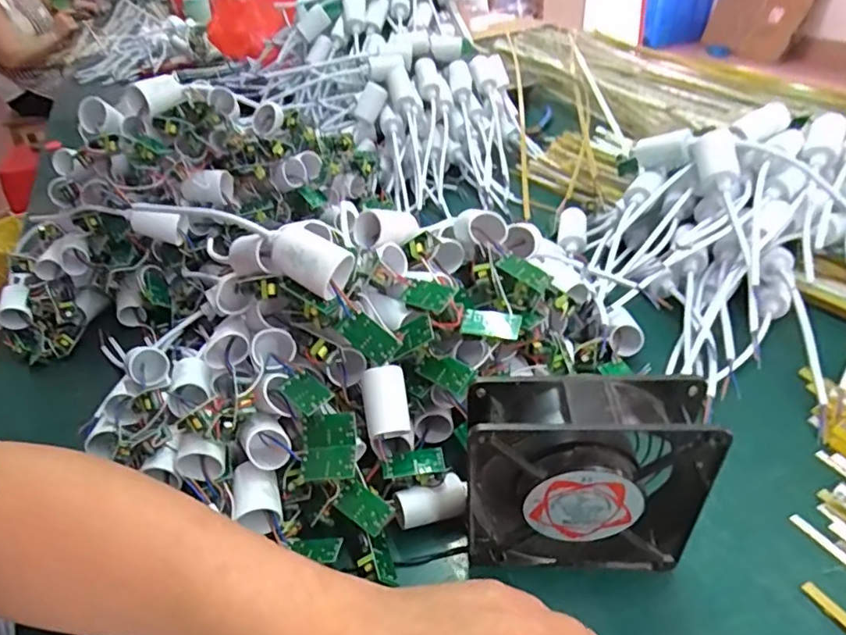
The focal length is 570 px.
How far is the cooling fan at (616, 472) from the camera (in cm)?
31.6
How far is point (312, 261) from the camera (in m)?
0.333
